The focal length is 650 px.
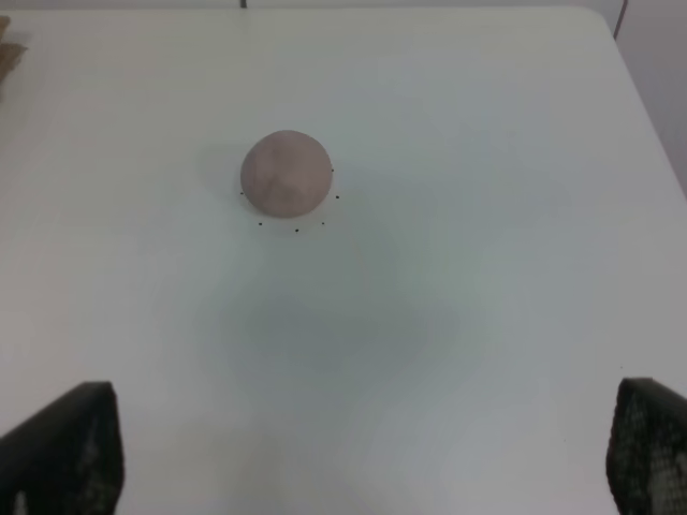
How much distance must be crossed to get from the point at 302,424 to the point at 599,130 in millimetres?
345

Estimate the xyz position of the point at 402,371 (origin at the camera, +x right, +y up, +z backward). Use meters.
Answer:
(0.033, -0.066, -0.379)

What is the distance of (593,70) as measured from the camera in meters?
0.584

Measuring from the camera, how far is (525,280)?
42.5cm

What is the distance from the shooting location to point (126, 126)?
1.686ft

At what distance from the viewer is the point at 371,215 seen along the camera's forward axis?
46.0 cm

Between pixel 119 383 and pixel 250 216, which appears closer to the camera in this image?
pixel 119 383

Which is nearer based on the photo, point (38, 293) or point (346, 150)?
point (38, 293)

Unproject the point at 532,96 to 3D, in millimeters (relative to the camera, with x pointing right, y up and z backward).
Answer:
(158, 138, -557)

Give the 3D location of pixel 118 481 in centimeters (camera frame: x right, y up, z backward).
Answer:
(-3.9, -3.8, -11.2)

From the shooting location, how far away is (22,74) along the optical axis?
0.553 metres

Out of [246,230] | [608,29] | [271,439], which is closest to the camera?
[271,439]

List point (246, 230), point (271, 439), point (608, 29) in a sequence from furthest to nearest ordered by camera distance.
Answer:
point (608, 29) > point (246, 230) > point (271, 439)

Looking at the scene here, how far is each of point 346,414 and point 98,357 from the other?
147 millimetres

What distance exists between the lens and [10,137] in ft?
1.641

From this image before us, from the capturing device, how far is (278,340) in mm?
390

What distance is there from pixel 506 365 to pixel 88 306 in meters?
0.254

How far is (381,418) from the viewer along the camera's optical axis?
1.178ft

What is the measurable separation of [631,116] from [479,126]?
12.9 cm

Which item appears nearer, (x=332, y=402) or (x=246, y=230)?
(x=332, y=402)

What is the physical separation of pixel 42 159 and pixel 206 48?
7.16 inches

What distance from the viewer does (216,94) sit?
54.4cm

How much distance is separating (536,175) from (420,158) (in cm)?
8.7
